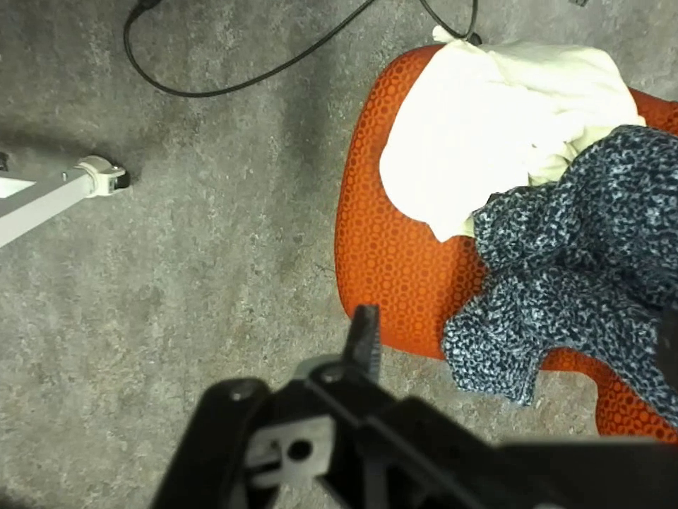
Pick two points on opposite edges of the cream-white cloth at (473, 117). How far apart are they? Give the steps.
True size ≈ 34.4 cm
Edge pixels: (380, 178), (585, 46)
Size in the image = √((585 − 380)² + (178 − 46)²) = 244 px
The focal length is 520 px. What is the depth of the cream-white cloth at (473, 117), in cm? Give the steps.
Depth = focal length × true size / size in the image = 520 × 34.4 / 244 = 73.3 cm
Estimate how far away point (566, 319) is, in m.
0.646
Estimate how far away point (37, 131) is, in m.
1.145
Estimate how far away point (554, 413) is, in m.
1.583
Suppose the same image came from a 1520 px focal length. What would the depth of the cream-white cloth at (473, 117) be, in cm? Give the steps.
Depth = focal length × true size / size in the image = 1520 × 34.4 / 244 = 214.3 cm
